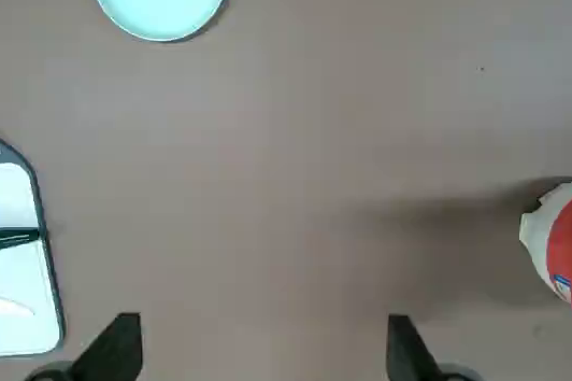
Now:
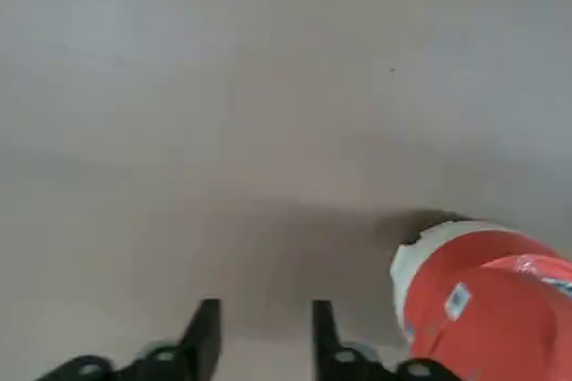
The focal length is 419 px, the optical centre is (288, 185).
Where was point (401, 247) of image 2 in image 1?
[524, 215]
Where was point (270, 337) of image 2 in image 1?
[423, 320]
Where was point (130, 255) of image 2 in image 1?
[293, 272]
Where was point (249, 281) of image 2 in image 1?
[396, 274]
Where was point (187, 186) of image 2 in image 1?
[330, 204]
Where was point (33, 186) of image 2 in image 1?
[208, 231]
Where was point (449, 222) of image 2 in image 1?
[565, 183]
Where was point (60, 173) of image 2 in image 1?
[227, 216]
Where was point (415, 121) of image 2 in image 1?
[511, 106]
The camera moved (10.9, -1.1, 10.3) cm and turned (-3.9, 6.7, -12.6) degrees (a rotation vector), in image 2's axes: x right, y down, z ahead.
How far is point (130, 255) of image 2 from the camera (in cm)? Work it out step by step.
In image 1: (293, 272)
Lens distortion: small
Without the rotation = (293, 272) rotated by (3.9, -6.7, 12.6) degrees = (228, 237)
Parallax in x = 228 - 130 = 98 px
Pixels from centre = 228 - 288 = -60 px
Depth = (focal length * move right - pixels from centre * move ahead) / parallax = (419 * 10.9 - (-60) * 10.3) / 98 = (4567.1 - (-618)) / 98 = 5185.1 / 98 = 52.9 cm
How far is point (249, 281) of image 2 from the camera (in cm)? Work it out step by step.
In image 1: (396, 274)
Lens distortion: small
Without the rotation = (396, 274) rotated by (3.9, -6.7, 12.6) degrees = (326, 259)
Parallax in x = 326 - 249 = 77 px
Pixels from centre = 326 - 288 = 38 px
Depth = (focal length * move right - pixels from centre * move ahead) / parallax = (419 * 10.9 - 38 * 10.3) / 77 = (4567.1 - 391.4) / 77 = 4175.7 / 77 = 54.2 cm
